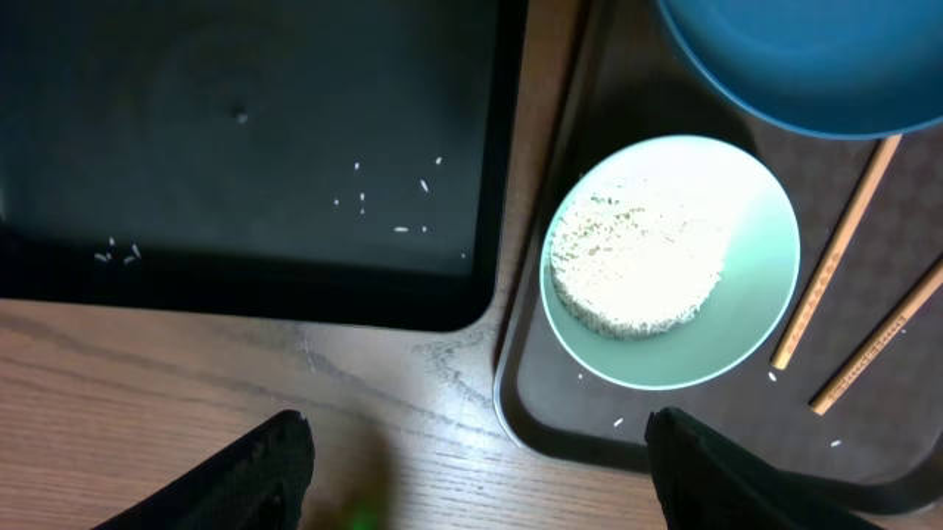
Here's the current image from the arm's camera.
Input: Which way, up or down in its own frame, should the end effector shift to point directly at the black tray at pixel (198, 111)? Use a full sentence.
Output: In the gripper's frame, the vertical direction toward the black tray at pixel (198, 111) is up.
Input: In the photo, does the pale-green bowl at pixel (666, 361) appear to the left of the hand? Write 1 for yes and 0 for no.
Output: 0
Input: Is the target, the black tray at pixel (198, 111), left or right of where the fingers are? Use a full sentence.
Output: With the gripper as reference, the black tray at pixel (198, 111) sits to the left.
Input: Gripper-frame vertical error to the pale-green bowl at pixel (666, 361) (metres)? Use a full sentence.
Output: In the gripper frame, the vertical correction needed to align with the pale-green bowl at pixel (666, 361) is 0.081 metres down.
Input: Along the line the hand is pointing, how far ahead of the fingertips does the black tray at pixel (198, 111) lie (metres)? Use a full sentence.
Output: Projected onto the approach axis, the distance from the fingertips to the black tray at pixel (198, 111) comes to 0.175 metres.
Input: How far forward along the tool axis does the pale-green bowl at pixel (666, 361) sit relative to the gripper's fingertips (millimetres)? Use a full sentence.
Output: Along where the gripper points, the separation between its tips and the pale-green bowl at pixel (666, 361) is 130 millimetres.
